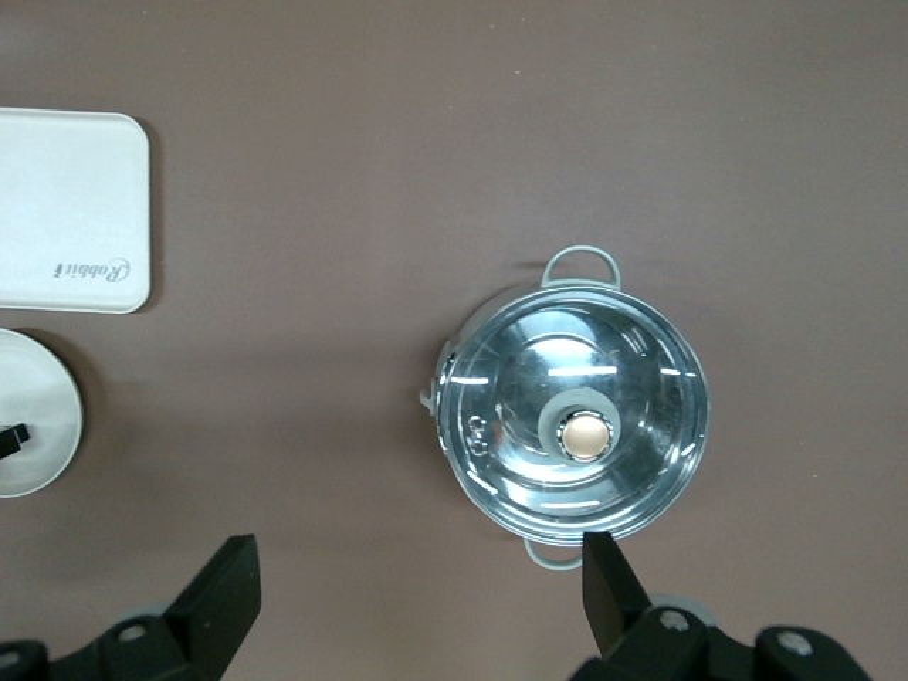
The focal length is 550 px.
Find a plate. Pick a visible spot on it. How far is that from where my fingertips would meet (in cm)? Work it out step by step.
Where the fingertips would meet: pixel (421, 542), depth ≈ 16.4 cm
Plate: pixel (39, 393), depth ≈ 63.5 cm
Ahead = object depth - fingertip depth = 63.5 - 16.4 = 47.1 cm
Right of the fingertips ≈ -47.8 cm
Down from the fingertips ≈ 0.0 cm
Distance = sqrt(ahead^2 + right^2 + down^2) = sqrt(47.1^2 + (-47.8)^2 + 0.0^2) = 67.1 cm
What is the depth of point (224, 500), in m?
0.649
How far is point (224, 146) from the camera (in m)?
0.604
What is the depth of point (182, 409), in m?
0.639
